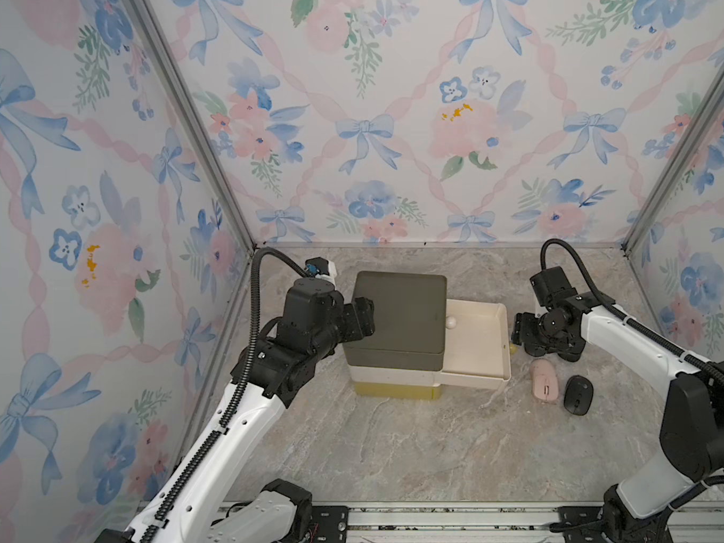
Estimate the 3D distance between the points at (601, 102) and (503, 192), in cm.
31.7
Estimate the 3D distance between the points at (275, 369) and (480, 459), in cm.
53.6
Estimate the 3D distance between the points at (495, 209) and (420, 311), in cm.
49.8
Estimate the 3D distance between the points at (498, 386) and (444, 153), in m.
0.603
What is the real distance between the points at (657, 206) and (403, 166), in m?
0.720
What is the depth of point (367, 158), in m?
1.048
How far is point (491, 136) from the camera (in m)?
1.008
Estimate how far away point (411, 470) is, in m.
0.828
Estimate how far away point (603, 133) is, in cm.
99.4
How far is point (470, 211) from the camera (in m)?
1.190
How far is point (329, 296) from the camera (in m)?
0.548
